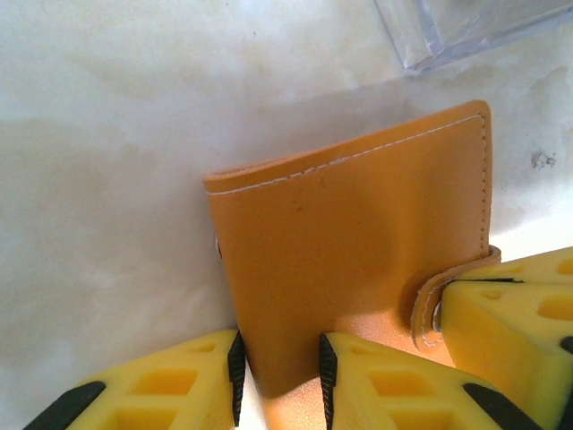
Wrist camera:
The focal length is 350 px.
Operator: What's the z-distance of the card holder at pixel (349, 234) from the camera? [cm]
Robot: Approximately 8.2cm
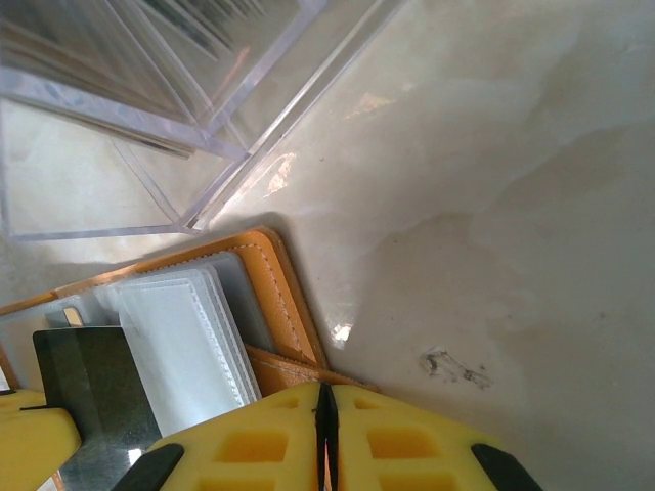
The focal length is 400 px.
Operator: What's the z-distance of the spot at (351, 249) from the camera? [cm]
Robot: Approximately 8.4cm
